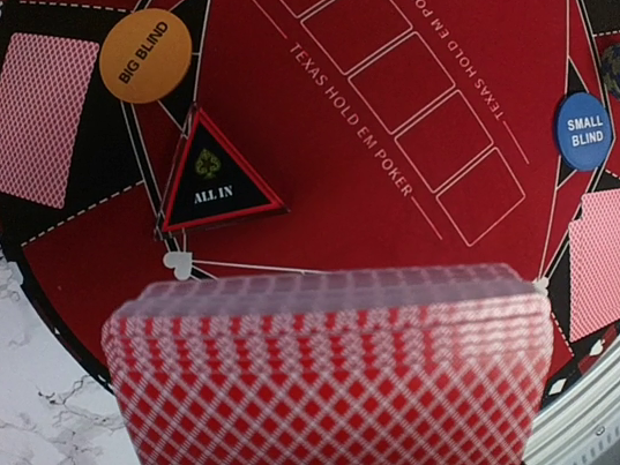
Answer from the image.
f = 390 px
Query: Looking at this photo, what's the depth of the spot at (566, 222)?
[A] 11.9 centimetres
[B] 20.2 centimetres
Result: [B]
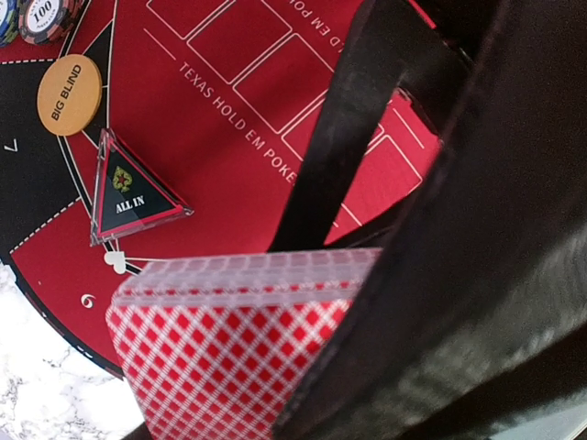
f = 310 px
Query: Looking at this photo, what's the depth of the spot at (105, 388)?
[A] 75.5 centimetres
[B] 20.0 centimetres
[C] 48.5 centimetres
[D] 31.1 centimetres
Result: [B]
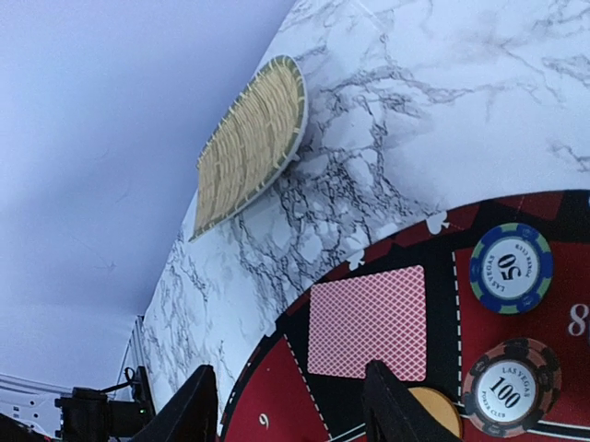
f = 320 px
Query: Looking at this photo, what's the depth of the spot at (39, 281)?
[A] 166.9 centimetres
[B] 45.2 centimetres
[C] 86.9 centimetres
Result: [B]
